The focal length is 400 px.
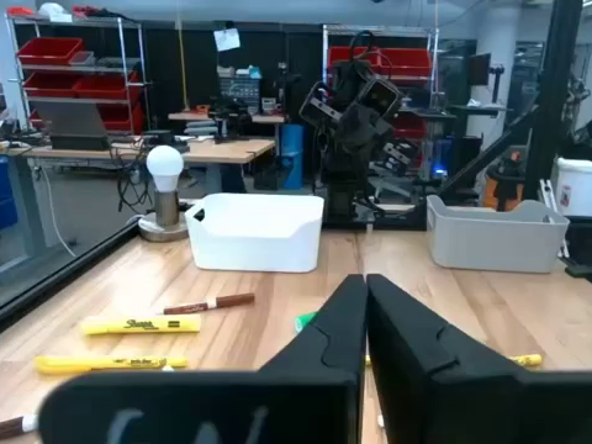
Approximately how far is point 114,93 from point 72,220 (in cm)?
123.4

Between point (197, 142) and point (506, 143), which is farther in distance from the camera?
point (197, 142)

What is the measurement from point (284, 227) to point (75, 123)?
1.865 meters

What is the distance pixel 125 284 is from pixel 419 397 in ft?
1.829

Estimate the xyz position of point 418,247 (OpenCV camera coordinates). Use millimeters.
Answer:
(215, 44, 681)

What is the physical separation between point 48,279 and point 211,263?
0.665 ft

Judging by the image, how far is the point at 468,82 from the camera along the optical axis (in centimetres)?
363.0

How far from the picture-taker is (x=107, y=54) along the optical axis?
394.9 cm

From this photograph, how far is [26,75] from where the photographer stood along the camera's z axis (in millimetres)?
3855

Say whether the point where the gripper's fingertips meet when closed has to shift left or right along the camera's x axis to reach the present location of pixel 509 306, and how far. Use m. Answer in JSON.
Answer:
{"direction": "right", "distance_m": 0.252}

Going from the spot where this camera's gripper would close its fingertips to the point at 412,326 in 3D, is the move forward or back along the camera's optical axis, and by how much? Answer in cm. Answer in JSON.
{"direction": "back", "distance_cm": 3.5}

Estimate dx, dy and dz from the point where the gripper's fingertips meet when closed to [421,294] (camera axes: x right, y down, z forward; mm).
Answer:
(147, 76, 411)

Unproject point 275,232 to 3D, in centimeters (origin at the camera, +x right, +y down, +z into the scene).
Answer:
(-3.4, 1.8, 69.9)

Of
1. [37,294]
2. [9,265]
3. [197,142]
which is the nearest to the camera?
[37,294]

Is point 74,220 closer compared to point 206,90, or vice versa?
point 74,220

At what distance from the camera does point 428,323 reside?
72mm

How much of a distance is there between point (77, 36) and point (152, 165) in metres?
4.011

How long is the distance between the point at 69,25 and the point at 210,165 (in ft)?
8.774

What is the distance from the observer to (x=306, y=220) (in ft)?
2.260

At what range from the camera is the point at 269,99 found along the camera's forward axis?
13.169ft

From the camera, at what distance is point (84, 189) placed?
4247 millimetres

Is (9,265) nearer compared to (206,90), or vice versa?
(9,265)

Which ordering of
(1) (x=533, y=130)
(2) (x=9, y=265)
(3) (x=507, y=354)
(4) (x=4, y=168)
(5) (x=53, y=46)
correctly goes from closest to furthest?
(3) (x=507, y=354) < (1) (x=533, y=130) < (2) (x=9, y=265) < (4) (x=4, y=168) < (5) (x=53, y=46)

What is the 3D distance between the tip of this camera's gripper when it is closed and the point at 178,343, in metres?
0.363

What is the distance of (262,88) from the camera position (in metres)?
4.084

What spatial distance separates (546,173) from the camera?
2.269ft

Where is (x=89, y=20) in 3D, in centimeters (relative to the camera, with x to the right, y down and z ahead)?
(-188.3, -184.9, 383.3)
